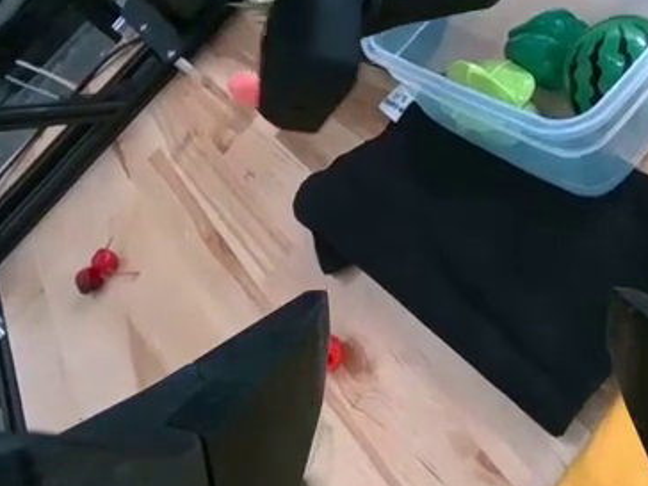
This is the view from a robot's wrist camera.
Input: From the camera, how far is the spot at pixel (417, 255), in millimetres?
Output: 343 mm.
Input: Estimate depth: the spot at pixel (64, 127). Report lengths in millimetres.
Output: 734 mm.
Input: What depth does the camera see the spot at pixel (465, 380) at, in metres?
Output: 0.311 m.
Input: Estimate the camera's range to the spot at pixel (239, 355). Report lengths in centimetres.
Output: 8.1 cm.
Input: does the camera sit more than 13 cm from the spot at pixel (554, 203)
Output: Yes.
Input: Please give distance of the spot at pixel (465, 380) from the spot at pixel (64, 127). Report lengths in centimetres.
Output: 60.7 cm.
